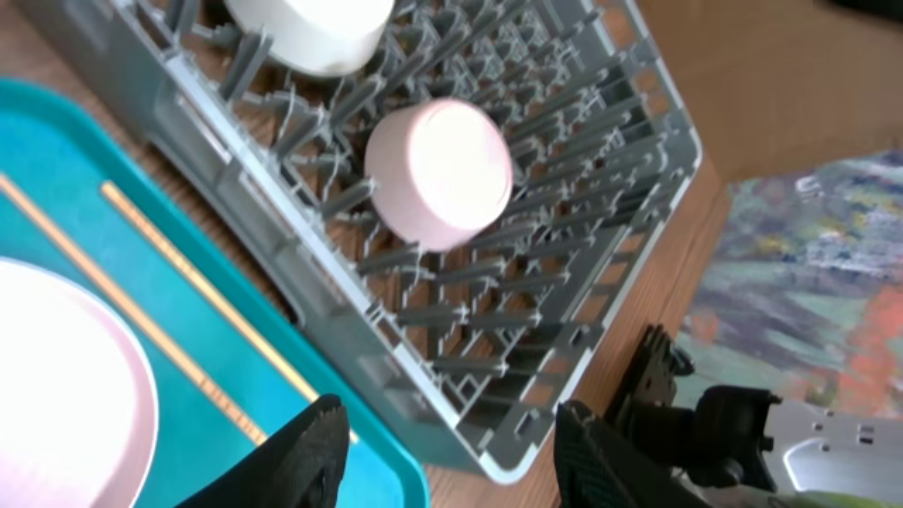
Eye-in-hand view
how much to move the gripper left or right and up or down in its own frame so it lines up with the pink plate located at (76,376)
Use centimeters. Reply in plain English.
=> In gripper coordinates, pointing the fingers straight at the pink plate located at (76,376) calls for a shift of 20.8 cm left and 9.9 cm down.
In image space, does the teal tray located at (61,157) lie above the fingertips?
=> Yes.
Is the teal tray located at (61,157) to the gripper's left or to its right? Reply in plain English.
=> My answer: left.
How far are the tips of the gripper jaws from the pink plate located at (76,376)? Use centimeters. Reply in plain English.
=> The fingertips are 26.2 cm from the pink plate located at (76,376).
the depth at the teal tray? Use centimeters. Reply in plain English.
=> Somewhere near 26.4 cm.
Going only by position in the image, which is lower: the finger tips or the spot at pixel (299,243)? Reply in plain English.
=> The finger tips are lower in the image.
